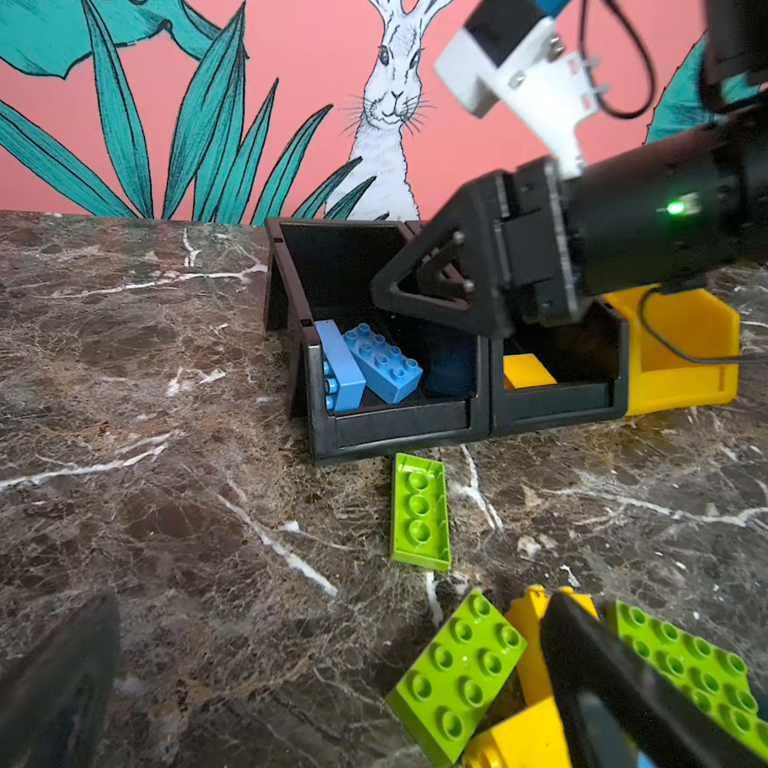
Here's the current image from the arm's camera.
**What horizontal direction in the frame should the green lego near <450, 683> be shifted so that it lines up with the gripper?**
left

**Which is true of the yellow brick near <527, 372> compared with the green brick near <706, 670>: it is farther from the camera, or it is closer to the camera?**
farther

**Is the end effector's horizontal position to the left of the yellow brick near <527, 372>? Answer yes or no.**
yes

**depth relative to the camera, the outer black bin near <327, 260> vs the green brick near <706, 670>: farther or closer?**
farther

**Horizontally in the photo, is the path from the outer black bin near <327, 260> to the green lego near <450, 683> to the right or to the left?**
right

**Looking at the image, are the gripper's fingertips to the left or to the right of the green brick near <706, 670>?**
left

